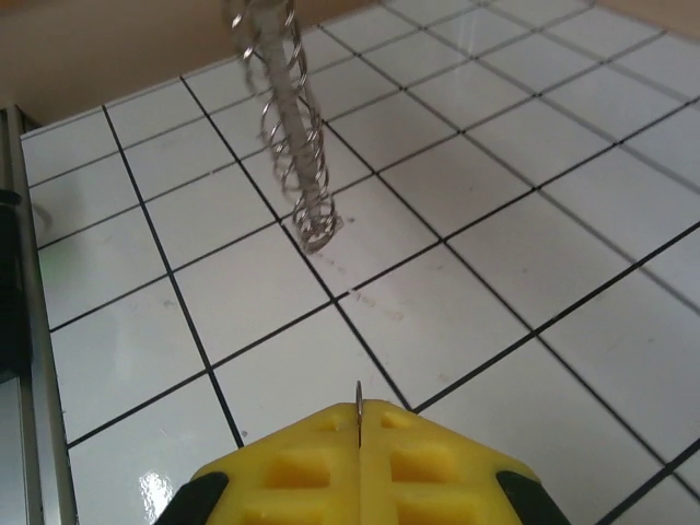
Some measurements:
- Which one is farther, camera-wise: the point at [683, 351] or the point at [487, 16]?
a. the point at [487, 16]
b. the point at [683, 351]
- a.
- Which one is farther, camera-wise: the point at [18, 171] or the point at [231, 242]?
a. the point at [231, 242]
b. the point at [18, 171]
- b.
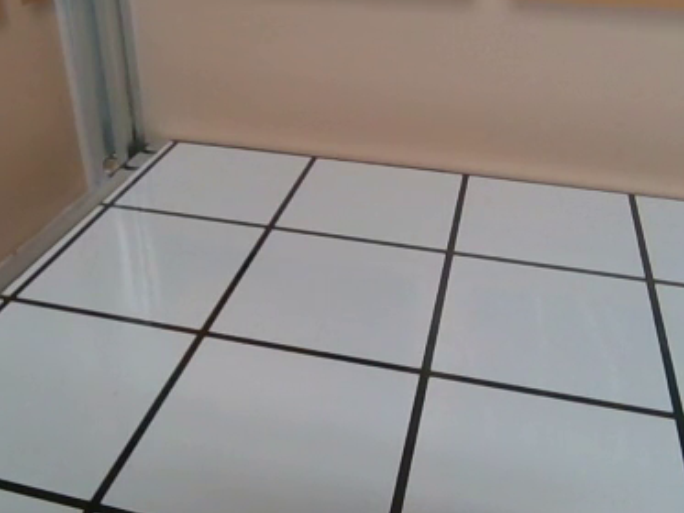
- Which one is farther, camera-wise: the point at [563, 371] or the point at [138, 121]?
a. the point at [563, 371]
b. the point at [138, 121]
- b.
- Which one is farther, camera-wise: the point at [585, 382] or the point at [323, 270]?
a. the point at [585, 382]
b. the point at [323, 270]
- b.
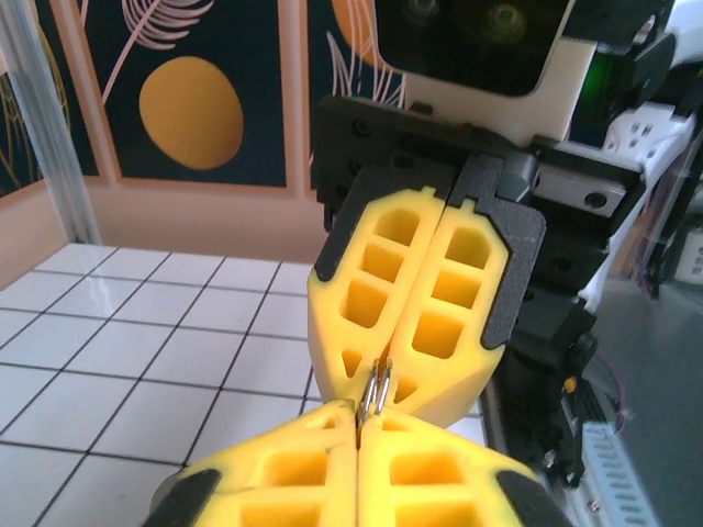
- Which one is farther, camera-wise: the point at [303, 47] or the point at [342, 374]?
a. the point at [342, 374]
b. the point at [303, 47]
- b.
- Which one is farther, camera-wise: the point at [254, 56] or the point at [263, 402]?
a. the point at [263, 402]
b. the point at [254, 56]
- b.
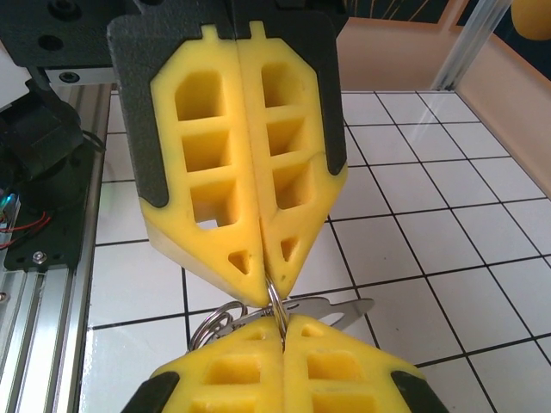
- Which one is farther, camera-wise: the point at [423, 249] or the point at [53, 229]?
a. the point at [53, 229]
b. the point at [423, 249]
- b.
- Which one is farther, camera-wise: the point at [20, 263] or the point at [391, 232]?
a. the point at [20, 263]
b. the point at [391, 232]
- b.
